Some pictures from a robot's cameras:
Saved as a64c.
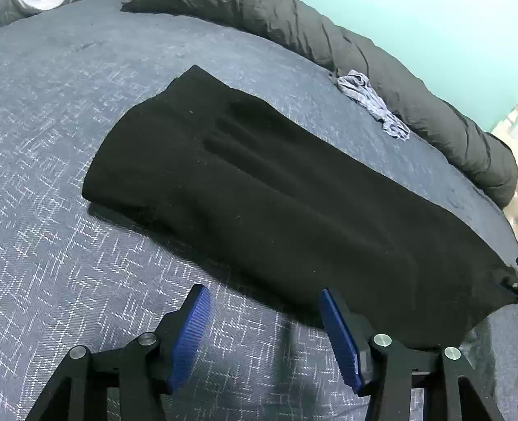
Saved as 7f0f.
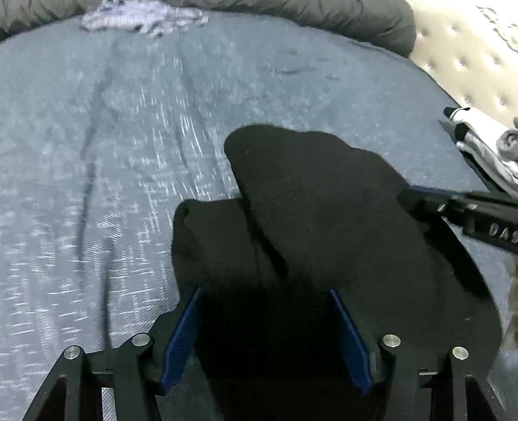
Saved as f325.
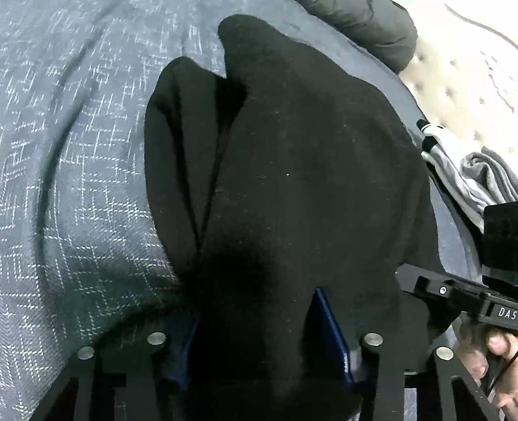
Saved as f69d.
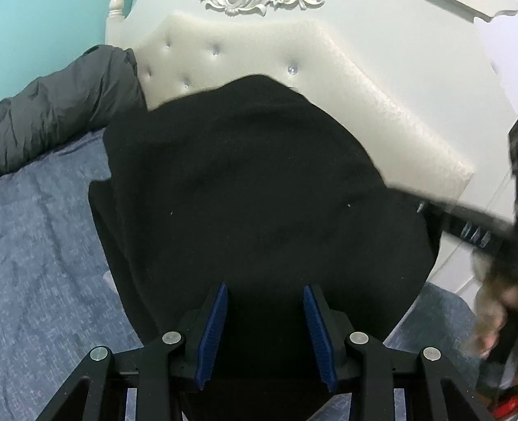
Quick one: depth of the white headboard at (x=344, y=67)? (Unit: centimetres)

33.5 centimeters

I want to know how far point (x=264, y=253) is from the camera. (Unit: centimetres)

12.6 centimeters

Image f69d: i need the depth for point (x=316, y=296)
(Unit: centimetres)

9.9 centimeters

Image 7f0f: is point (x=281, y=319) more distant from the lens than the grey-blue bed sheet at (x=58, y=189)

No

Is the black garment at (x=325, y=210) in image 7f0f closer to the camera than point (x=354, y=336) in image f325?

No

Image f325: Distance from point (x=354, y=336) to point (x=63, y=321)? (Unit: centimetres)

11.0 centimeters

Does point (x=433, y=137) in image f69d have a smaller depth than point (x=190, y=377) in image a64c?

No

